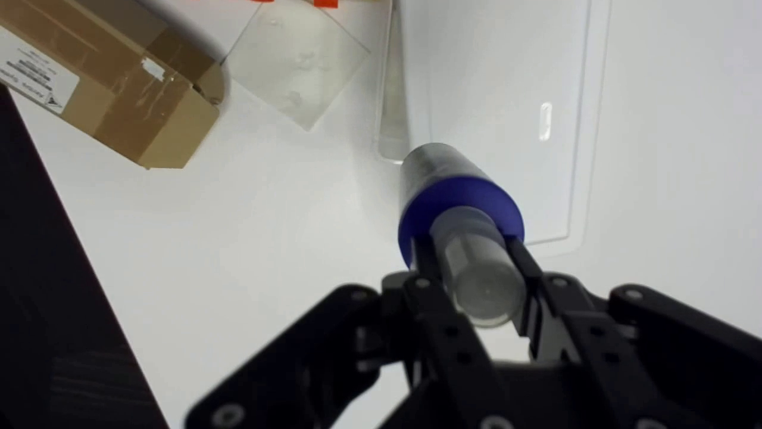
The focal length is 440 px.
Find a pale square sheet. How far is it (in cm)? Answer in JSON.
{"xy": [297, 65], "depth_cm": 51.4}
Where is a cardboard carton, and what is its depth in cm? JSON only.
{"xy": [137, 83], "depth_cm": 44.4}
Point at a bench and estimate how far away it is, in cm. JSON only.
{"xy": [286, 239], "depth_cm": 61.5}
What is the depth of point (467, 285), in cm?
13.3
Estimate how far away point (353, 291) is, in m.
0.120
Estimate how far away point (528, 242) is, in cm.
51.0
